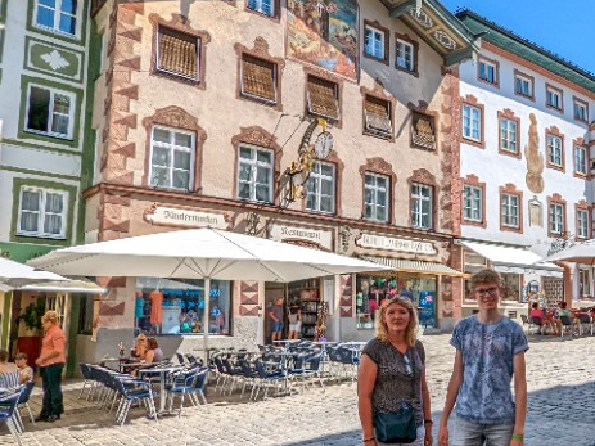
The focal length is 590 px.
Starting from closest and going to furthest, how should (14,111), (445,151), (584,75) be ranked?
1. (14,111)
2. (445,151)
3. (584,75)

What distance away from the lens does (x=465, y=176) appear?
25.5 metres

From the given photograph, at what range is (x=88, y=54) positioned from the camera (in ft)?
55.1

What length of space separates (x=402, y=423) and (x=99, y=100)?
14.8 metres

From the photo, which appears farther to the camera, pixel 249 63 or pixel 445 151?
pixel 445 151

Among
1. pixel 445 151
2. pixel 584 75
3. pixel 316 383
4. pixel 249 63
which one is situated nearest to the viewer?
pixel 316 383

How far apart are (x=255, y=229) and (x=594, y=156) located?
75.1 ft

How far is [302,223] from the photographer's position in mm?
19161

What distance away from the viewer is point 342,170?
2053 cm

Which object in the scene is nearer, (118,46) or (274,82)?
(118,46)

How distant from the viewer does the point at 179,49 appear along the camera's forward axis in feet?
56.4

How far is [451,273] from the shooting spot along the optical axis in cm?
2167

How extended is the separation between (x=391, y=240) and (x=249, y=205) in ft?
21.2

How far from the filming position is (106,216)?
15064 mm

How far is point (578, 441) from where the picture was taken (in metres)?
6.97

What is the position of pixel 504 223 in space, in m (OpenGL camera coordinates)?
(9.50, 0.00, -26.95)

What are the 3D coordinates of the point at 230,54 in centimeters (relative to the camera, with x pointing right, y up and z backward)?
(-206, 520, -1824)

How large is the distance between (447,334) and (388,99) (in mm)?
9317

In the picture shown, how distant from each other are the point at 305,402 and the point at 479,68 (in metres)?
21.1

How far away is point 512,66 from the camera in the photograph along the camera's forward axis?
28.5 m

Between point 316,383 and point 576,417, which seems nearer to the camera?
point 576,417

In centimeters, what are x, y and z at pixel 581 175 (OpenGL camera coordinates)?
(1531, 256, -3170)

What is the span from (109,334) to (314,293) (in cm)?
756
